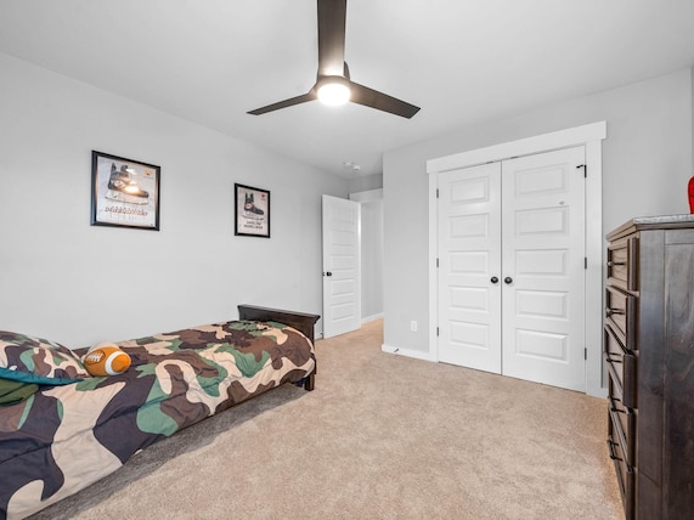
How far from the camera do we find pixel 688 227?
3.35ft

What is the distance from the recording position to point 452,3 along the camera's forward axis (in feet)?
5.48

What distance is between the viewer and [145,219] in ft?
8.88

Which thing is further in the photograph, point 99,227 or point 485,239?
point 485,239

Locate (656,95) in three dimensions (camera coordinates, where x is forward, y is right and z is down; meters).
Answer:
(2.40, 2.32, -1.24)

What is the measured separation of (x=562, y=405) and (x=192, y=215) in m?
3.59

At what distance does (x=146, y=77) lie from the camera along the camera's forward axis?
2.30 metres

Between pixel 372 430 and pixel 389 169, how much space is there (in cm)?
287

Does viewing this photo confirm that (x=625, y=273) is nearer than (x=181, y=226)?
Yes

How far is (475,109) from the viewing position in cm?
287

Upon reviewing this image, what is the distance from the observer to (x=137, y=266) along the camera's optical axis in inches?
105

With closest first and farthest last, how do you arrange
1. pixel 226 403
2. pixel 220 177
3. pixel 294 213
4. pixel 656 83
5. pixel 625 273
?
pixel 625 273, pixel 226 403, pixel 656 83, pixel 220 177, pixel 294 213

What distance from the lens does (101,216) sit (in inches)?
95.8

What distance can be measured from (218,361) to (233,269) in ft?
5.30

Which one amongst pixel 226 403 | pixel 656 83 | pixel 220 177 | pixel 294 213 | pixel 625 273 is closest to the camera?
pixel 625 273

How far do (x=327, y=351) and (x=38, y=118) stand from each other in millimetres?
3291

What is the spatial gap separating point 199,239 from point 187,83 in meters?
1.40

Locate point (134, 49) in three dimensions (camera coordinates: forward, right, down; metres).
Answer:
(2.00, -1.37, -1.36)

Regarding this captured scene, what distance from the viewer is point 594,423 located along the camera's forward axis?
2165 millimetres

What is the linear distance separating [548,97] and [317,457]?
10.6 ft

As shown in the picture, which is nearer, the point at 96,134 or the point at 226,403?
the point at 226,403

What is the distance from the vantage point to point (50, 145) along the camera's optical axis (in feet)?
7.24

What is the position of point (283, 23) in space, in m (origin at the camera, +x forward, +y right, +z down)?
(1.79, -0.36, -1.35)
